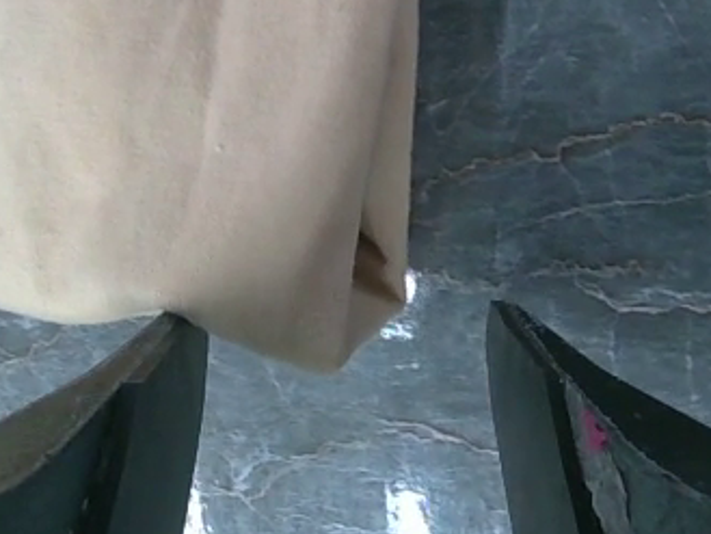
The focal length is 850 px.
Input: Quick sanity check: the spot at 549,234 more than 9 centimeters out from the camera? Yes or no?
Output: Yes
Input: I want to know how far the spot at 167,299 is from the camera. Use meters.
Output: 0.147 meters
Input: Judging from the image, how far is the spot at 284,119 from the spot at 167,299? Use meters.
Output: 0.039 meters
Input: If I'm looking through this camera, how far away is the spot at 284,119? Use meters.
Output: 0.130 meters
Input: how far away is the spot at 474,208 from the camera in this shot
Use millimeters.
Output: 154 millimeters
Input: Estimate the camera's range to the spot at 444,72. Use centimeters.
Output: 14.5 centimeters
